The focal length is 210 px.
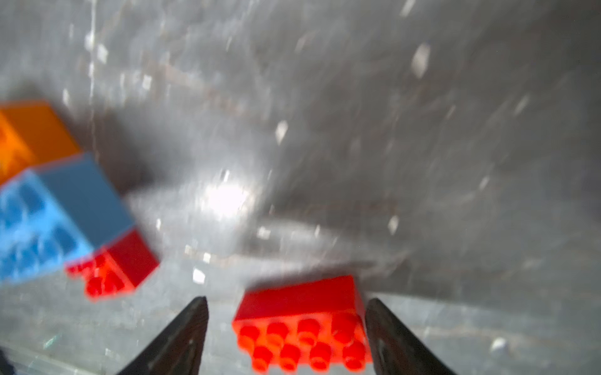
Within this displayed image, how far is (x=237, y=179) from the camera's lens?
9.7 centimetres

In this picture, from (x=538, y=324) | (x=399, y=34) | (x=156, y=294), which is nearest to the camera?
(x=399, y=34)

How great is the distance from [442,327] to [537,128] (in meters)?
0.090

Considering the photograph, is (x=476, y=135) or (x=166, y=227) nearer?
(x=476, y=135)

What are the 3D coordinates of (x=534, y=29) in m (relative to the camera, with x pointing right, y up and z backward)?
(0.068, 0.041, -0.059)

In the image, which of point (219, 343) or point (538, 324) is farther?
point (219, 343)

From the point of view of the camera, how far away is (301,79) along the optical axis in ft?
0.248

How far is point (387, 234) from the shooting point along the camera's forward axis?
92mm

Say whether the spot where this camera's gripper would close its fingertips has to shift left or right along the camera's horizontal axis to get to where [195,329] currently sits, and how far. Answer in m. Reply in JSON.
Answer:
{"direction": "left", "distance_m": 0.038}

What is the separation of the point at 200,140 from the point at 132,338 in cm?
18.5

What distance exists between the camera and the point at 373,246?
9.5cm

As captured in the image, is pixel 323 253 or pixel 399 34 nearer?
pixel 399 34

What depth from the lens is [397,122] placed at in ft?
0.244

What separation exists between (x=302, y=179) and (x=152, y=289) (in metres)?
0.132

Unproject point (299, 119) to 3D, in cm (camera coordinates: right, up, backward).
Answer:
(0.4, 2.5, -8.1)

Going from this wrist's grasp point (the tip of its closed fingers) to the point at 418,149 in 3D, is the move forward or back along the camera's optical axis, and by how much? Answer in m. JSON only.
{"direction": "back", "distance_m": 0.019}

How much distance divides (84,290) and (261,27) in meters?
0.217

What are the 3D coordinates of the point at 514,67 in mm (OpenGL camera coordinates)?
(67, 33, -62)

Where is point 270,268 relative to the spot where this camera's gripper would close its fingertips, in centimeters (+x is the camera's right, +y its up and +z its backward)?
(-1.1, 1.0, -1.8)

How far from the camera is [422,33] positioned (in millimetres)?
64

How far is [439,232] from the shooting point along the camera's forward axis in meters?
0.086

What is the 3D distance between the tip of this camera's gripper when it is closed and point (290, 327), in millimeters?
15

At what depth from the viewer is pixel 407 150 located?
7.7 centimetres

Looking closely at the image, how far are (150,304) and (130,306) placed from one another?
0.071ft

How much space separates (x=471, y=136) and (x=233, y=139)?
88mm

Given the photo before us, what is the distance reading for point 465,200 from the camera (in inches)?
3.12

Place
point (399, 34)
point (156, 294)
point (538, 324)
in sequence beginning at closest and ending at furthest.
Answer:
point (399, 34) < point (538, 324) < point (156, 294)
